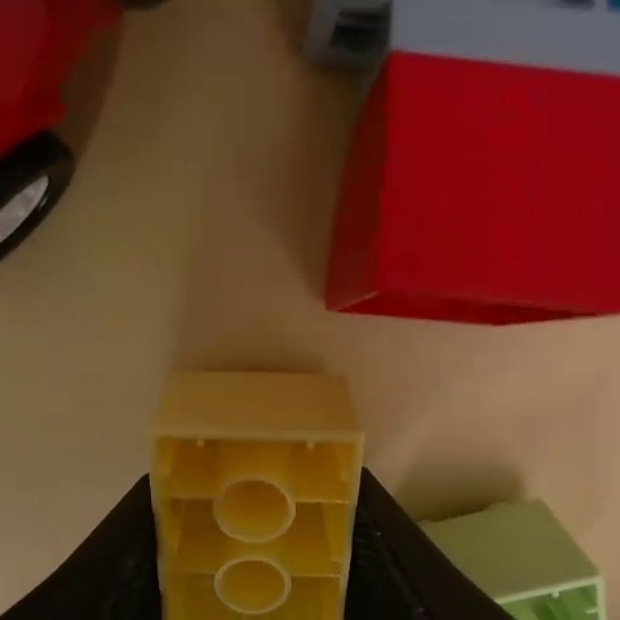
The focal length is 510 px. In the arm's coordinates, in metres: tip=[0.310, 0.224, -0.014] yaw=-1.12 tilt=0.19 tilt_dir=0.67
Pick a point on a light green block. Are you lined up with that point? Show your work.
Light green block: at (516, 557)
Going straight down, the gripper lands at: (257, 497)
Error right in the image ≈ 0.045 m
Error up in the image ≈ -0.007 m
Image right, in the arm's axes = (cos(yaw), sin(yaw)) = (cos(-1.12), sin(-1.12)) = (0.436, -0.900)
Image up, in the arm's axes = (-sin(yaw), cos(yaw)) = (0.900, 0.436)
Move = error right × image right + error up × image up = 0.045 × (0.436, -0.900) + (-0.007) × (0.900, 0.436) = (0.013, -0.044) m
Goal = tip + move = (0.310, 0.224) + (0.013, -0.044) = (0.323, 0.180) m
Distance to move = √(0.013² + (-0.044)²) = 0.046 m
Lined up (within 0.02 m)? 0.046 ≥ 0.02, so no
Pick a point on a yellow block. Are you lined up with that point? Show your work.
Yellow block: at (257, 407)
Going straight down, the gripper lands at: (257, 497)
Error right in the image ≈ 0.000 m
Error up in the image ≈ 0.023 m
Image right, in the arm's axes = (cos(yaw), sin(yaw)) = (cos(-1.12), sin(-1.12)) = (0.436, -0.900)
Image up, in the arm's axes = (-sin(yaw), cos(yaw)) = (0.900, 0.436)
Move = error right × image right + error up × image up = 0.000 × (0.436, -0.900) + 0.023 × (0.900, 0.436) = (0.021, 0.010) m
Goal = tip + move = (0.310, 0.224) + (0.021, 0.010) = (0.331, 0.234) m
Distance to move = √(0.021² + 0.010²) = 0.023 m
Lined up (within 0.02 m)? 0.023 ≥ 0.02, so no
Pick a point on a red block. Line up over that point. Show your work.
Red block: at (503, 187)
Going straight down, the gripper lands at: (257, 497)
Error right in the image ≈ 0.030 m
Error up in the image ≈ 0.058 m
Image right, in the arm's axes = (cos(yaw), sin(yaw)) = (cos(-1.12), sin(-1.12)) = (0.436, -0.900)
Image up, in the arm's axes = (-sin(yaw), cos(yaw)) = (0.900, 0.436)
Move = error right × image right + error up × image up = 0.030 × (0.436, -0.900) + 0.058 × (0.900, 0.436) = (0.065, -0.002) m
Goal = tip + move = (0.310, 0.224) + (0.065, -0.002) = (0.375, 0.222) m
Distance to move = √(0.065² + (-0.002)²) = 0.065 m
Lined up to begin with (within 0.02 m)? 0.065 ≥ 0.02, so no
